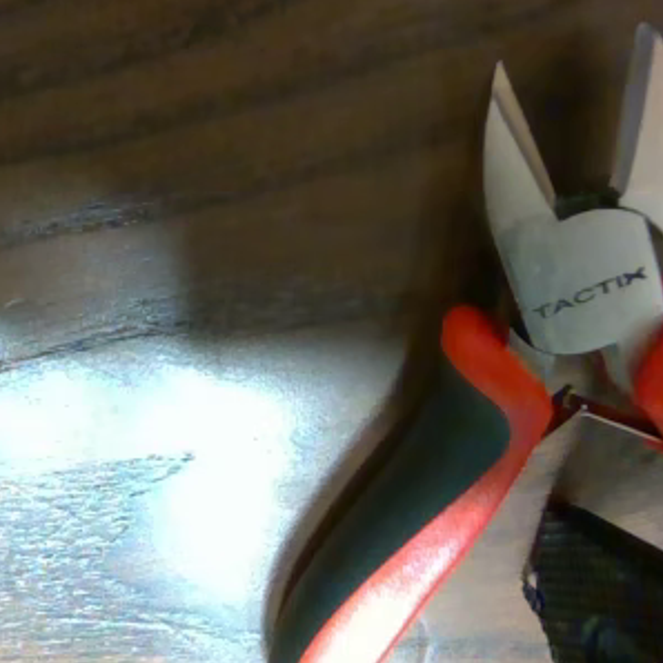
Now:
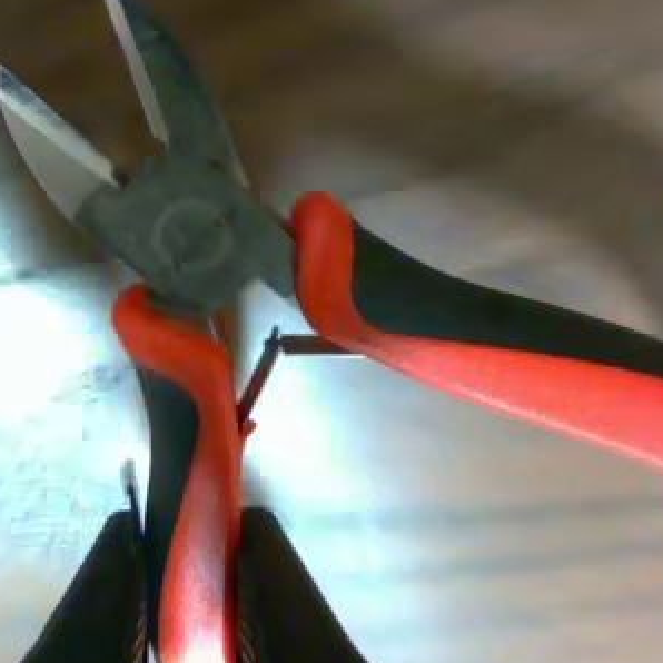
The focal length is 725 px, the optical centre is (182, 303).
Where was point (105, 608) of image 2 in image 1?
on the gripper
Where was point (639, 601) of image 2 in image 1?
out of view
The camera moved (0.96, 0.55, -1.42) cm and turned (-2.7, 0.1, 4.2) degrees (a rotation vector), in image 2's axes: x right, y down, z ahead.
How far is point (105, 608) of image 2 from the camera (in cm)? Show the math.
Same point in image 1: it moves with the camera, so can't triangulate
Depth ≈ 6.8 cm
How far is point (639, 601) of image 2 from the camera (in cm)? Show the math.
Same point in image 1: out of view, so can't triangulate
Depth ≈ 13.7 cm
